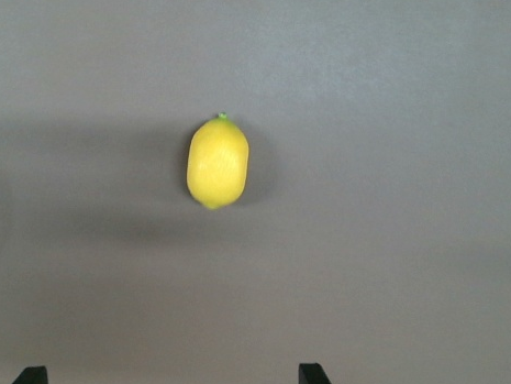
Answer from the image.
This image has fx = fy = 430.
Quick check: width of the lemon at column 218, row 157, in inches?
roughly 2.2 inches
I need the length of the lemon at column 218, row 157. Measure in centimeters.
Somewhere around 9.2 centimeters.
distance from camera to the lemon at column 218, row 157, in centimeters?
Around 38.6 centimeters.
